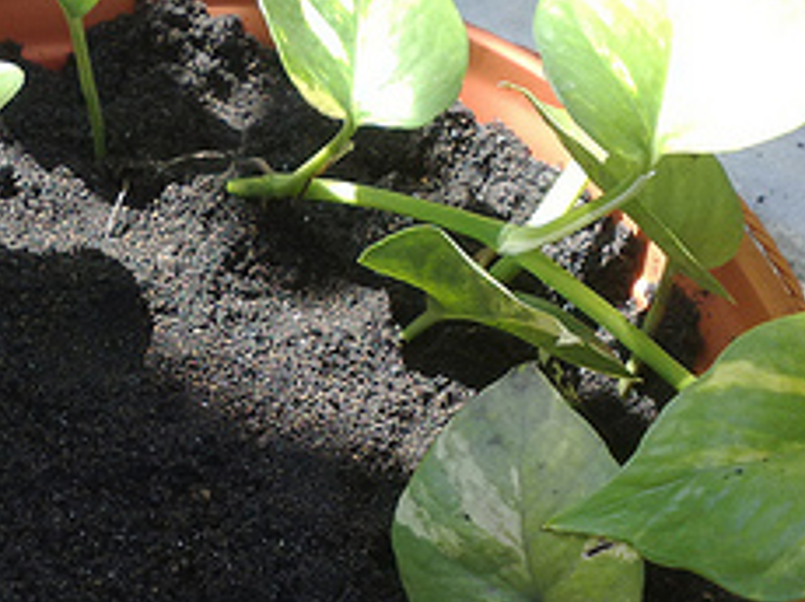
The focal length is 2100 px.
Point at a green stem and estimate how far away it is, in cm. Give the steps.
Pixel: (526, 264)
Endpoints: (229, 187), (691, 372)
Span in the image = √((691 − 229)² + (372 − 187)²) = 498 px
Actual span ≈ 11.4 cm
Distance = focal length × actual span ÷ span in the image = 2100 × 11.4 ÷ 498 = 48.1 cm
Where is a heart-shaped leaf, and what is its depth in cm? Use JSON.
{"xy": [796, 474], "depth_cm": 38.5}
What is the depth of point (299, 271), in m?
0.532
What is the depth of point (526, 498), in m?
0.443
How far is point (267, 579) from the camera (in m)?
0.477
